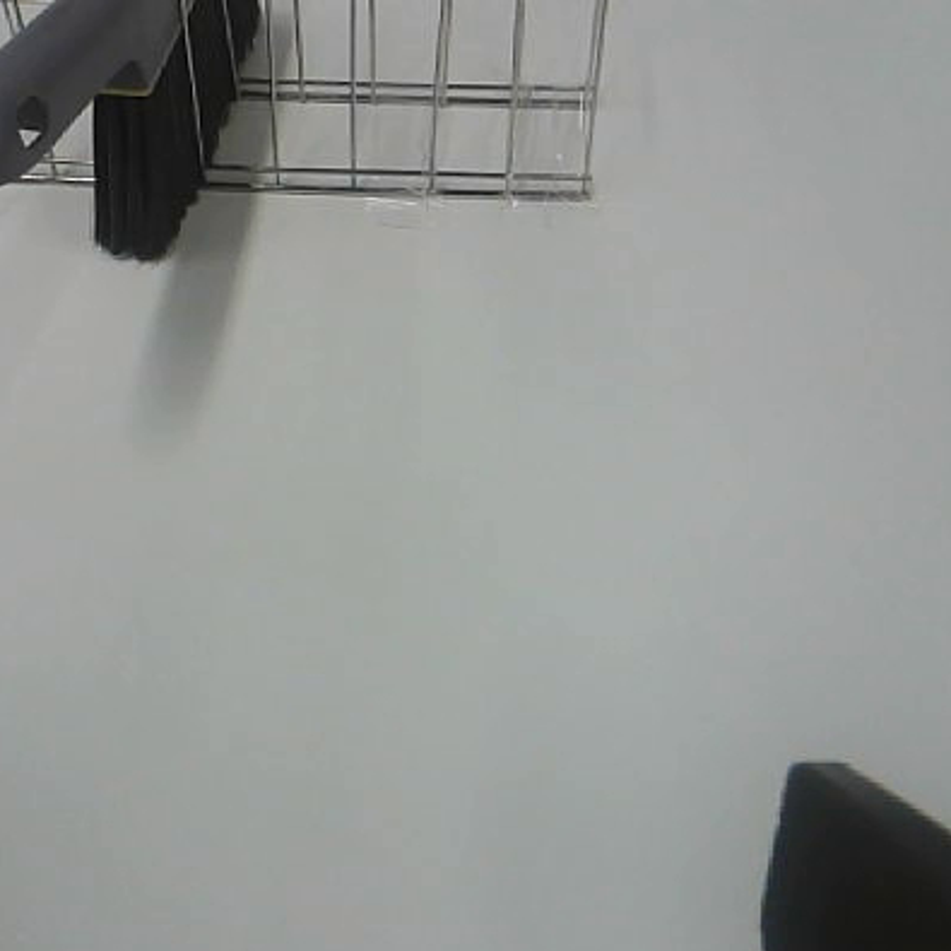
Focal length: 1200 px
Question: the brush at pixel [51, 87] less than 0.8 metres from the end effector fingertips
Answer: yes

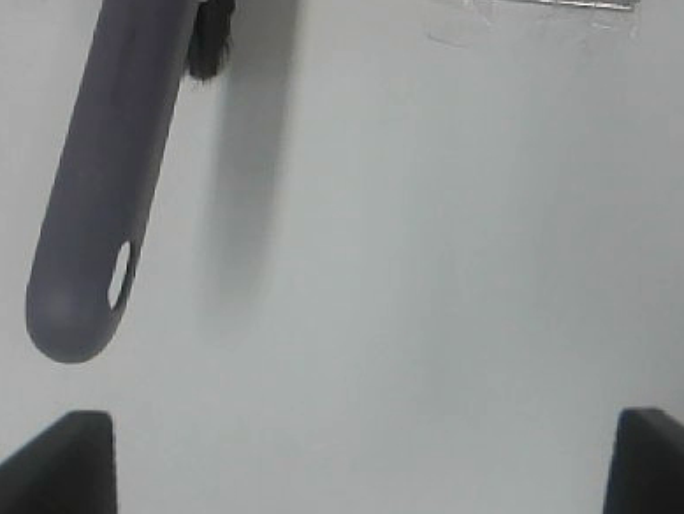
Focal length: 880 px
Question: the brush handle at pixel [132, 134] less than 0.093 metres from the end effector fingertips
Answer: no

